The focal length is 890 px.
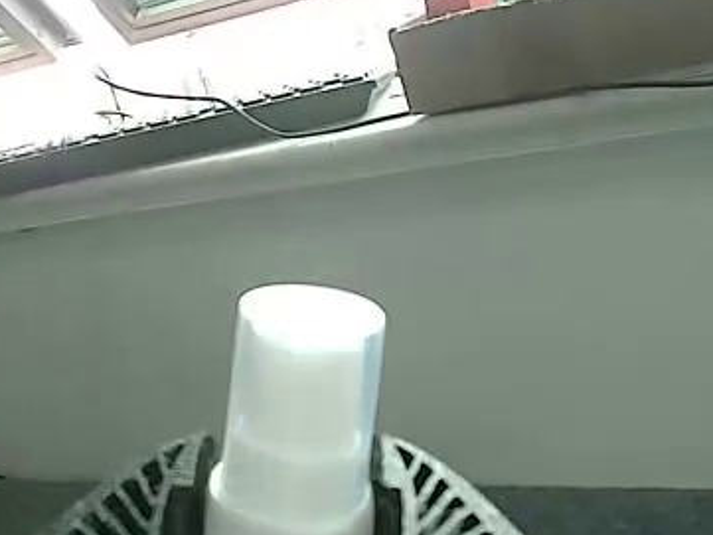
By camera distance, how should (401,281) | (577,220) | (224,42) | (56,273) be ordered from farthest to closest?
(224,42)
(56,273)
(401,281)
(577,220)

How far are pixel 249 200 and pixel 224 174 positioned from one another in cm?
5.2

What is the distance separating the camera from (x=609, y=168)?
496mm

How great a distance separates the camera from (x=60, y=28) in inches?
42.33

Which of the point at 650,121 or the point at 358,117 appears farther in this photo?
the point at 358,117

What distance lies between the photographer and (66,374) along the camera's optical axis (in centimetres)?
72.0

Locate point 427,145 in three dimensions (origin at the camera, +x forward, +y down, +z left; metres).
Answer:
(0.486, -0.066, -0.038)

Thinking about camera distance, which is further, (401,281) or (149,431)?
(149,431)

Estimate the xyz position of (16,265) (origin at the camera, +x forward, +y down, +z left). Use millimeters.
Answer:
(686, -2, 266)

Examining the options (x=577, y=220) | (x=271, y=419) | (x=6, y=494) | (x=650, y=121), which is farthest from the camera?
(x=6, y=494)

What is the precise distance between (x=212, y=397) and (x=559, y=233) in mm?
299

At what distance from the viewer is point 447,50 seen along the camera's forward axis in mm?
471

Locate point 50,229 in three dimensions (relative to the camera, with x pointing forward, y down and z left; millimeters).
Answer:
(657, -28, 229)

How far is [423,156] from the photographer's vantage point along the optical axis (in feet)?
1.617

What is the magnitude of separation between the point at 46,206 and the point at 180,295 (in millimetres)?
112

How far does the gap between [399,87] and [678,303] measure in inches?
8.11

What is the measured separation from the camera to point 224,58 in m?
1.011

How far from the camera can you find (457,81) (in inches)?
18.74

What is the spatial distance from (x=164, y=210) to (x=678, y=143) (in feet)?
1.086

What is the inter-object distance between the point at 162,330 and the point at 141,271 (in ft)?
0.163

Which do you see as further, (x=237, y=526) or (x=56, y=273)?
(x=56, y=273)

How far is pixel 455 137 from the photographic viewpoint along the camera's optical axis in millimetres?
479

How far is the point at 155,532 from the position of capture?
0.104 m
